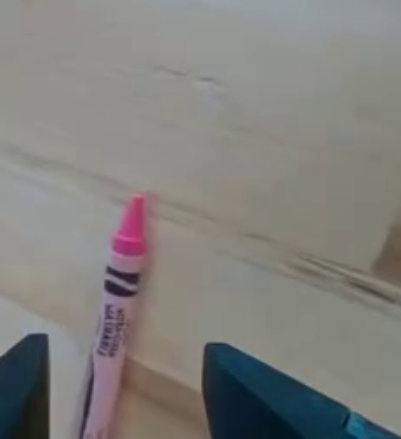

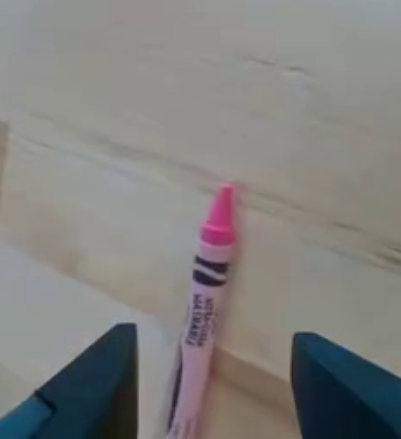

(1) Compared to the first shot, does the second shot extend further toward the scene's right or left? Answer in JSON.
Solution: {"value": "left"}
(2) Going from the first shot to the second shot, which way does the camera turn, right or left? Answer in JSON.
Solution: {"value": "left"}
